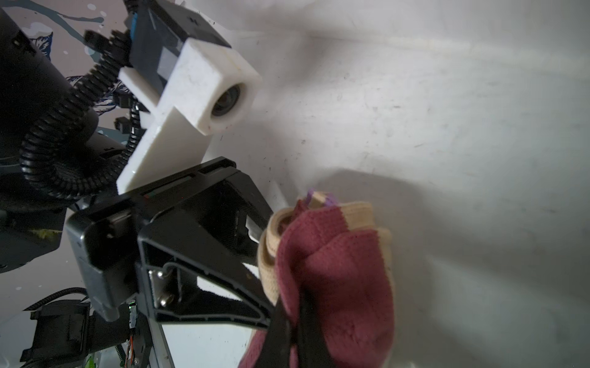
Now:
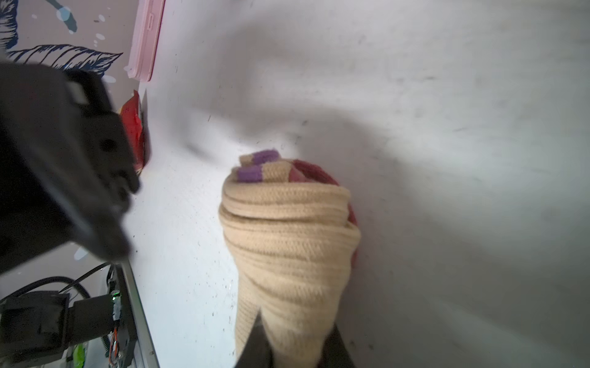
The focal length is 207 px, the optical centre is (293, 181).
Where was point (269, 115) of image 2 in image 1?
[274, 135]
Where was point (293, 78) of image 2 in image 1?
[293, 105]
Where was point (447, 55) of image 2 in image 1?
[407, 89]
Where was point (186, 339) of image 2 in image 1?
[201, 339]
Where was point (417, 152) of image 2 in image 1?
[389, 163]
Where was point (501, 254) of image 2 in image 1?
[451, 238]
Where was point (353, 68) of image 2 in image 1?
[340, 98]
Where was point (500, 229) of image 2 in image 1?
[449, 220]
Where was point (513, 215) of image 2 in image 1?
[457, 209]
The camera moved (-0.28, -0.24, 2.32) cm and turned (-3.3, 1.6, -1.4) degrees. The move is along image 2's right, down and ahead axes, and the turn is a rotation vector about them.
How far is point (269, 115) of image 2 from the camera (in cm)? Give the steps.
In image 1: (274, 135)
Lens distortion: small
Corrected for the turn = (274, 135) rotated by (3.3, -1.6, 1.4) degrees = (269, 122)
Shift in y = 122 - 115 = 7 px, too small to triangulate
Depth by eye: about 14.1 cm
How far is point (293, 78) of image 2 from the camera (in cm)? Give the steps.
In image 1: (293, 105)
Lens distortion: small, but non-square pixels can throw off triangulation
Depth by eye: about 12.8 cm
